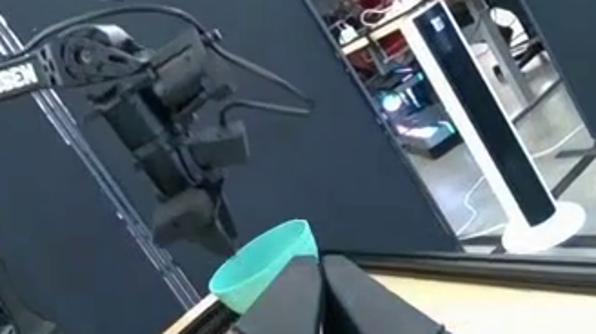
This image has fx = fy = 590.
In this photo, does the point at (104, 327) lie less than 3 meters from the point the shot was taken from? yes
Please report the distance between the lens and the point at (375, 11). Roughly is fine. roughly 372 centimeters
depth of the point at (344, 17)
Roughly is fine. roughly 371 centimeters
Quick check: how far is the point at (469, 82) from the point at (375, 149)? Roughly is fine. roughly 40 centimeters
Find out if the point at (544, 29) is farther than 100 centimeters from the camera yes
